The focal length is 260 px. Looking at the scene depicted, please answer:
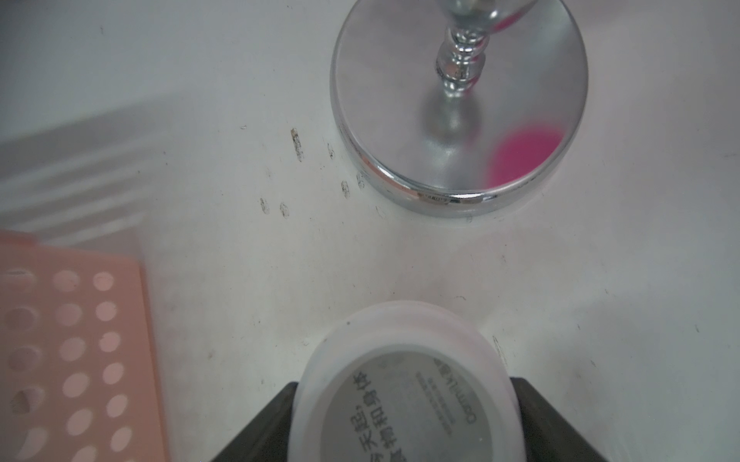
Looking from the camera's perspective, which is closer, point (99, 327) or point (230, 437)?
point (99, 327)

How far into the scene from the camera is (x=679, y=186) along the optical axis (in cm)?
15.8

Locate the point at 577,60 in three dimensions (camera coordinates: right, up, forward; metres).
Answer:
(0.107, 0.097, 0.147)

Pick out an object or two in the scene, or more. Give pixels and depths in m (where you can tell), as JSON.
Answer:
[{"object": "chrome stand", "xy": [461, 120], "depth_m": 0.143}, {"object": "yogurt cup", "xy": [403, 416]}]

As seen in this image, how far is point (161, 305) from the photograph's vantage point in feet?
0.510

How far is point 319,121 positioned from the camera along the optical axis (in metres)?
0.170

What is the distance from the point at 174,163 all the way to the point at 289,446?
0.588 ft

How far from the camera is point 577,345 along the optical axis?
147 millimetres

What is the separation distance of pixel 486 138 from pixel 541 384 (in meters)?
0.132

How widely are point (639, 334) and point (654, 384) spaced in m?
0.026

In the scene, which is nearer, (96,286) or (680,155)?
(96,286)

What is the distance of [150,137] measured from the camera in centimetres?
17.1

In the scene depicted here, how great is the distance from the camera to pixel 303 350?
151 millimetres

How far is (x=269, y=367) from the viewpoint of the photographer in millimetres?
150

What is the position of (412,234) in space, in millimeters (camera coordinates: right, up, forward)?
(15, 4, 158)

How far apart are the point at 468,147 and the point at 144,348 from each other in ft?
0.679

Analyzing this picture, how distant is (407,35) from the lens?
151mm

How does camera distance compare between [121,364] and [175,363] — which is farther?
[175,363]
